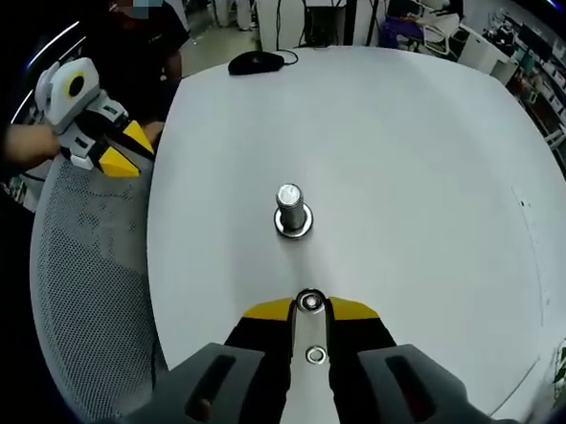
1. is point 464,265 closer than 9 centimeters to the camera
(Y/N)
N
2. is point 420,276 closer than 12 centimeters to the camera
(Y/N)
N
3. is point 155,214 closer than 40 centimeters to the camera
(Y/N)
Y
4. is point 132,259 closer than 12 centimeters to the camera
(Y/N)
N
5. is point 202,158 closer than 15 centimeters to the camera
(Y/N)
N
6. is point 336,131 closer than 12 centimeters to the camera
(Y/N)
N
